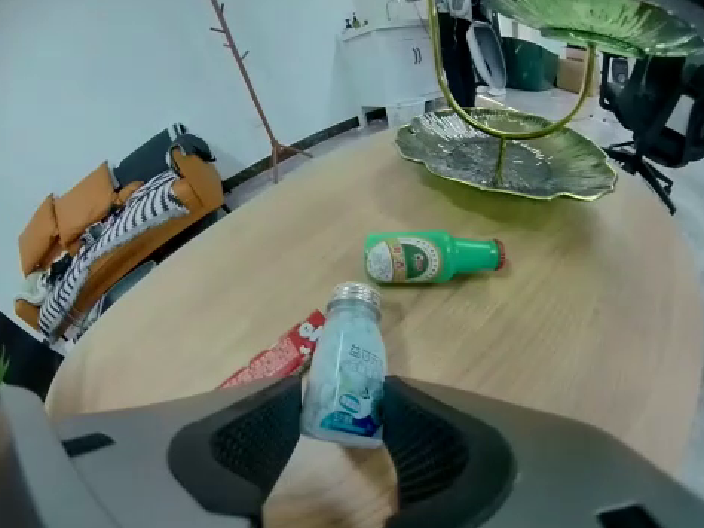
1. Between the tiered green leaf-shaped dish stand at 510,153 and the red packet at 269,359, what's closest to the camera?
The red packet.
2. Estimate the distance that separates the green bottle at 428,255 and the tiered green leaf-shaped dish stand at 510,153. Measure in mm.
211 mm.
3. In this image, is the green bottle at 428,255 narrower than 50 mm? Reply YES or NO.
YES.
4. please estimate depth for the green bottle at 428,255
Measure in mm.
134 mm.
